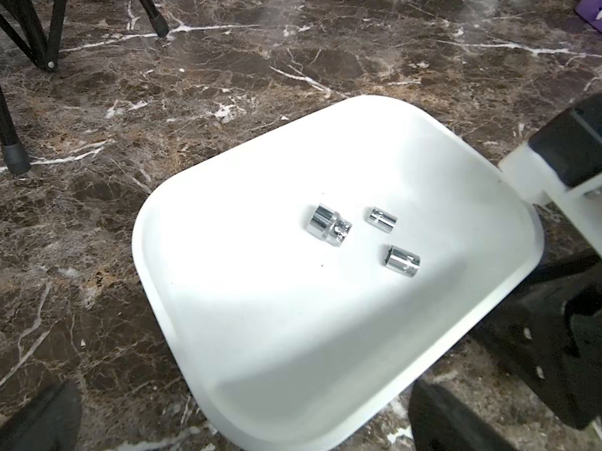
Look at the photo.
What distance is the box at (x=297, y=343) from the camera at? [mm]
about 234 millimeters

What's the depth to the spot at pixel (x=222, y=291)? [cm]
about 24.0 centimeters

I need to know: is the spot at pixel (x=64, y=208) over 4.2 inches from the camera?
yes

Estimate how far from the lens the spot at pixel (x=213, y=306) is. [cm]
about 23.4 centimeters

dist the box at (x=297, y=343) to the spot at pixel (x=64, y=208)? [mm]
about 210 millimeters

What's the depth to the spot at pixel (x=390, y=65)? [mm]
about 435 millimeters

